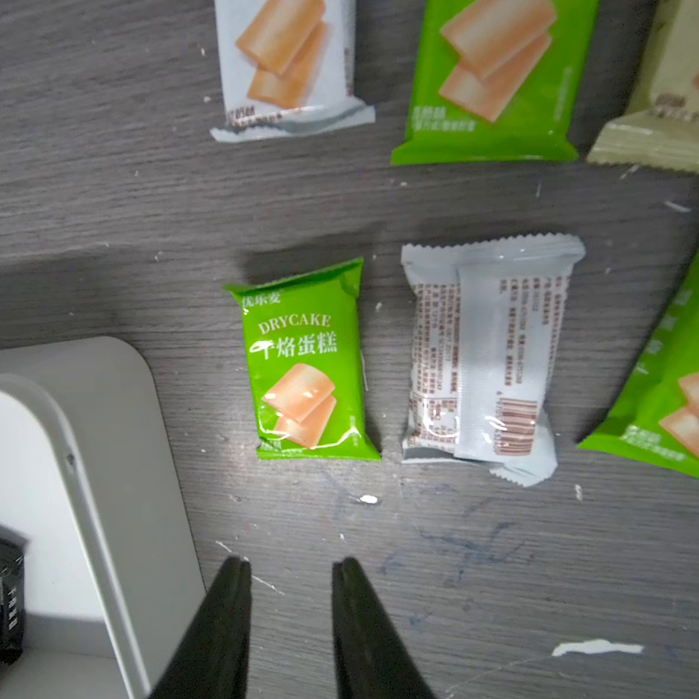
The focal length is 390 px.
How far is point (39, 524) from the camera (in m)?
0.227
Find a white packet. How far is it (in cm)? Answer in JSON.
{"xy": [491, 289], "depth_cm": 12.7}
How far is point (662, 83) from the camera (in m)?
0.104
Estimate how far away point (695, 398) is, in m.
0.123
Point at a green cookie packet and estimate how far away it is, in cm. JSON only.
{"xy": [502, 52], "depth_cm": 11.0}
